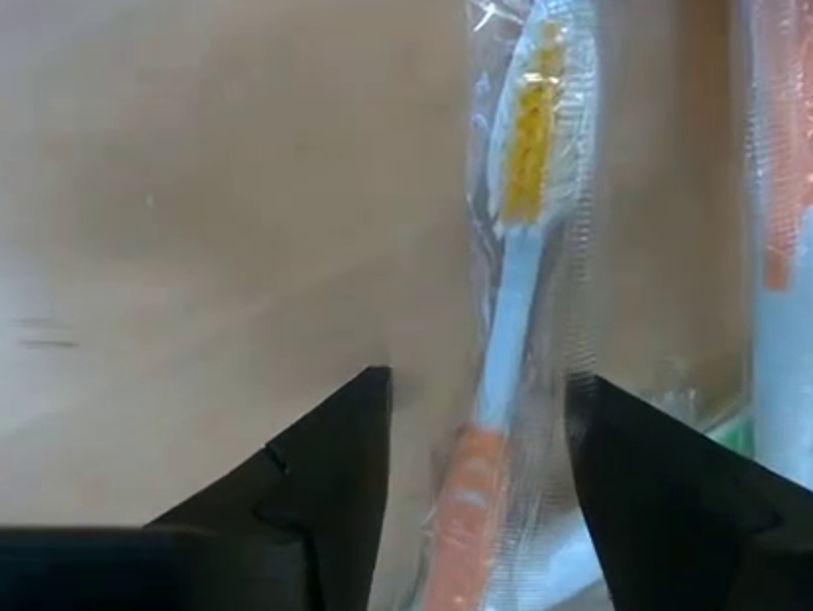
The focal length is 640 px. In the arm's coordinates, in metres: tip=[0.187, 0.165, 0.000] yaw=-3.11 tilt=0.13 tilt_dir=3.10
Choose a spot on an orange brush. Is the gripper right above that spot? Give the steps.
Orange brush: at (501, 336)
Spot straight below the gripper: (479, 406)
Error right in the image ≈ 0.003 m
Error up in the image ≈ 0.014 m
Image right, in the arm's axes = (cos(yaw), sin(yaw)) = (cos(-3.11), sin(-3.11)) = (-1.000, -0.032)
Image up, in the arm's axes = (-sin(yaw), cos(yaw)) = (0.032, -1.000)
Move = error right * image right + error up * image up = 0.003 * (-1.000, -0.032) + 0.014 * (0.032, -1.000) = (-0.003, -0.014) m
New position = tip + move = (0.187, 0.165) + (-0.003, -0.014) = (0.184, 0.151) m
Length of the move = sqrt((-0.003)^2 + (-0.014)^2) = 0.014 m
Lined up (within 0.02 m)? 0.014 < 0.02, so yes
